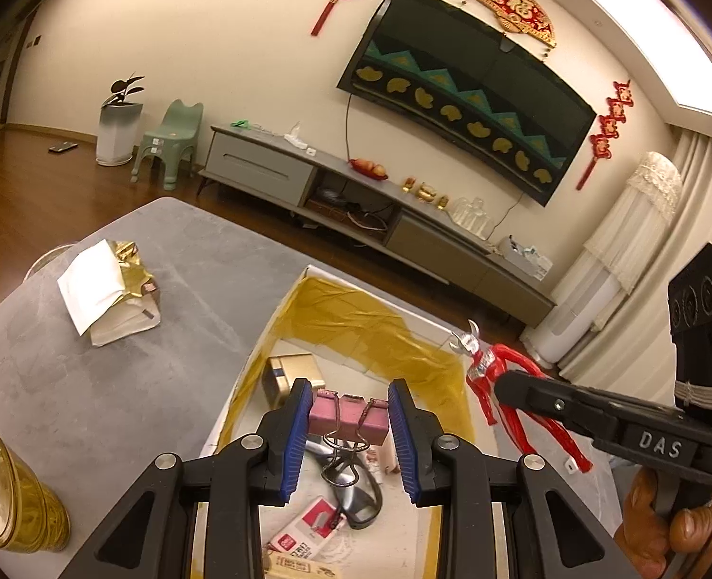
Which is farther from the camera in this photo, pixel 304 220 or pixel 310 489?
pixel 304 220

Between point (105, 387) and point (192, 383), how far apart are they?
0.340 ft

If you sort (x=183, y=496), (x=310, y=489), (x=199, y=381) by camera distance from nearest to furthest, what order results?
1. (x=183, y=496)
2. (x=310, y=489)
3. (x=199, y=381)

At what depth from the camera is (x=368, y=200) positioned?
5.712 feet

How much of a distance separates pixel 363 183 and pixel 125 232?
46.08 inches

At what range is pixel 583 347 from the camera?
1.608 metres

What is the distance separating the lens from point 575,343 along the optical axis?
5.452 feet

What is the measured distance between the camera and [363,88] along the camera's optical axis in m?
1.315

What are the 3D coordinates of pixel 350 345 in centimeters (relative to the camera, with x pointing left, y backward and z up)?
(0.7, -36.1, -6.9)

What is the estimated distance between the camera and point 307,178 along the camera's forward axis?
1.393 metres

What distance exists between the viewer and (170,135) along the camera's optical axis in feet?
4.257

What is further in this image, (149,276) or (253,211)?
(253,211)

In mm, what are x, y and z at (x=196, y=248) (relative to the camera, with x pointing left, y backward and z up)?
(272, -445, 75)

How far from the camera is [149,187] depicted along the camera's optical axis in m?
1.393

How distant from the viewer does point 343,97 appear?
1.431 metres

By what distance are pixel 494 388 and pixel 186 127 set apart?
2.014m

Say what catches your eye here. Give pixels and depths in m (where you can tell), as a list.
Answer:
- open box (250, 364): 0.210 m
- grey matte table (112, 369): 0.224 m
- gold ribbed tumbler (12, 493)
- gold tin (293, 378)
- red-and-white packet (312, 526): 0.190 m
- crumpled gold-and-white bag (112, 293): 0.231 m

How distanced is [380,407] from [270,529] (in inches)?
7.54
